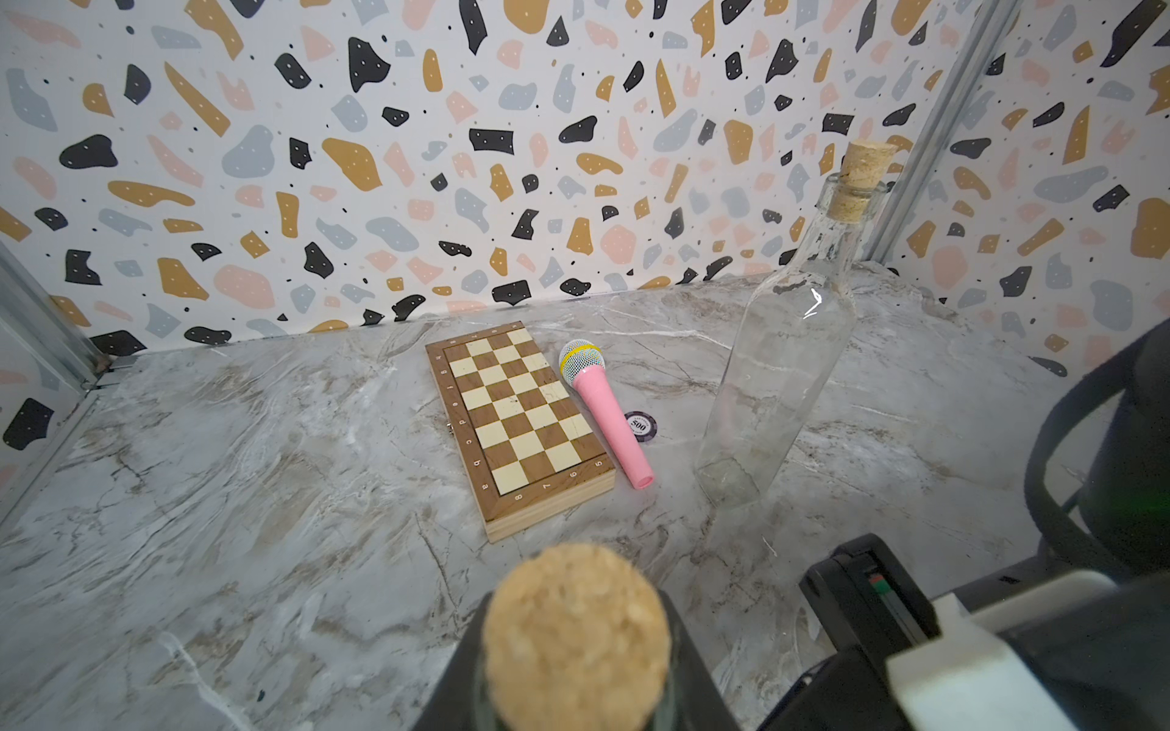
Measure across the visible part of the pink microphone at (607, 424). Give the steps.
True size ≈ 16.4 cm
Edges: (572, 340), (635, 488)
Size in the image = √((635 - 572)² + (488 - 340)²) = 161 px
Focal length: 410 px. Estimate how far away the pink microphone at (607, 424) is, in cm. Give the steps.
Distance from the camera = focal length × true size / size in the image = 410 × 16.4 / 161 = 41.8 cm
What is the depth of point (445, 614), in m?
0.305
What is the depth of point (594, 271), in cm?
63.1
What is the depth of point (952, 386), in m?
0.503
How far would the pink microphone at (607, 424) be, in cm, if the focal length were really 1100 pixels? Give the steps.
Distance from the camera = focal length × true size / size in the image = 1100 × 16.4 / 161 = 112.0 cm
